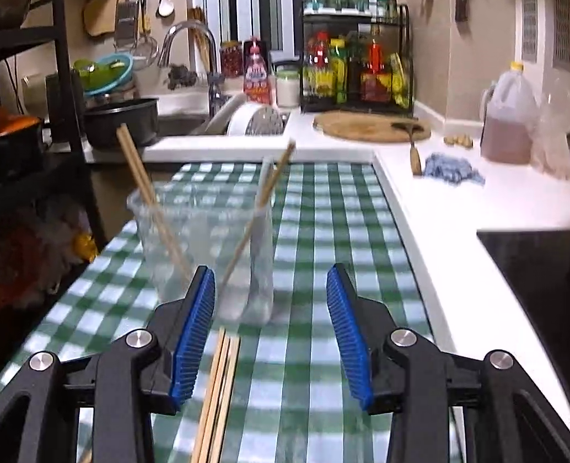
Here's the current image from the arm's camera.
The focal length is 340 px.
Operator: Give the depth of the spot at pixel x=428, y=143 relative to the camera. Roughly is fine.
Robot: Approximately 816mm
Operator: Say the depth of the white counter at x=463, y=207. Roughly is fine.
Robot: Approximately 508mm
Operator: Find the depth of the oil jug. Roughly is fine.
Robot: Approximately 629mm
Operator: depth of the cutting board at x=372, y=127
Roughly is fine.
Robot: Approximately 884mm
